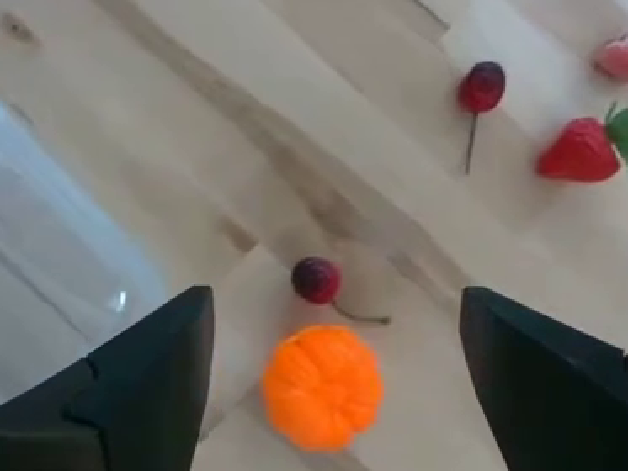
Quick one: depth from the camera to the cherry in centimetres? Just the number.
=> 24.4
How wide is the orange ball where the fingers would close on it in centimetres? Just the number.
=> 5.0
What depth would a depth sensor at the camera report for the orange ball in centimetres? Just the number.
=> 22.4
